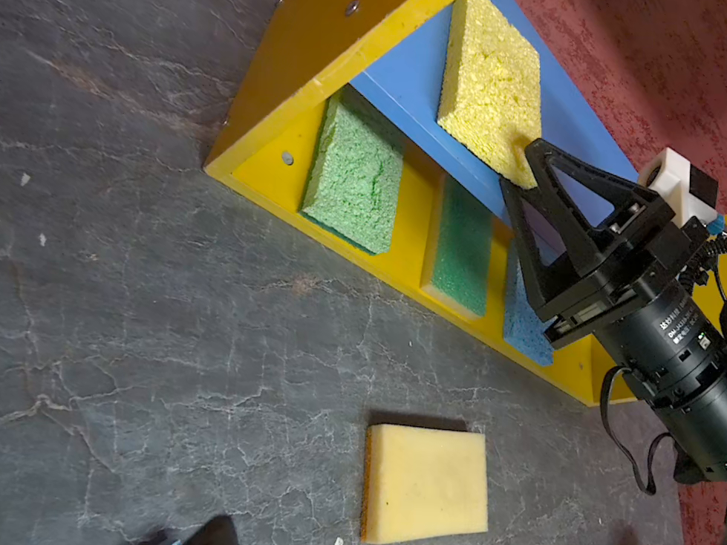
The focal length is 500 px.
greater camera distance (pixel (x=73, y=435), pixel (x=440, y=482)) ... Pixel (x=440, y=482).
point-to-point distance pixel (x=684, y=7)–pixel (x=166, y=425) ... 603mm.
d_depth(pixel (x=423, y=232), pixel (x=166, y=425)) ... 150mm.
pixel (x=129, y=292) to pixel (x=73, y=435) straight line ... 69mm.
camera depth of pixel (x=120, y=145) ... 323mm.
depth at pixel (x=684, y=7) ... 485mm.
